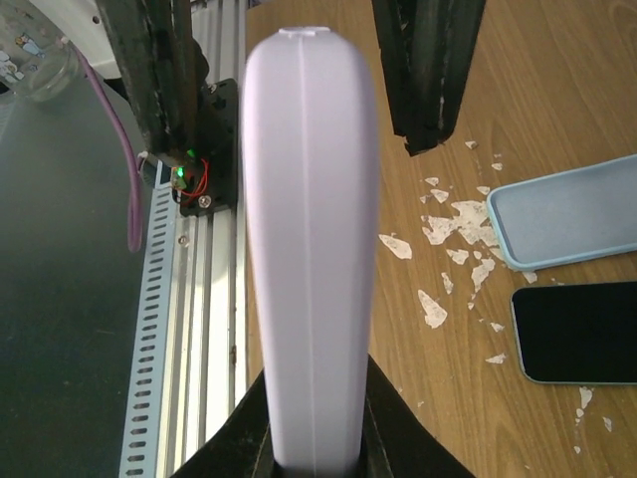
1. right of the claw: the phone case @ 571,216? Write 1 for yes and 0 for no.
1
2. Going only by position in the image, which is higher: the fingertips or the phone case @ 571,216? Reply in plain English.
The phone case @ 571,216 is higher in the image.
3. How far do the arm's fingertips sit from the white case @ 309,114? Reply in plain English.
The distance separating the white case @ 309,114 from the fingertips is 7.5 cm.
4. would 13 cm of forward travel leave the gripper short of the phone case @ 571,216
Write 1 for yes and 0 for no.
1
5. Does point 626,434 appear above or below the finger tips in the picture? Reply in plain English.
In the picture, point 626,434 is below the finger tips.
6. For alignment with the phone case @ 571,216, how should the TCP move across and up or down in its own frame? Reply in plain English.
To line the gripper up with the phone case @ 571,216 in its own frame, it should move 20.3 cm right and 4.9 cm down.
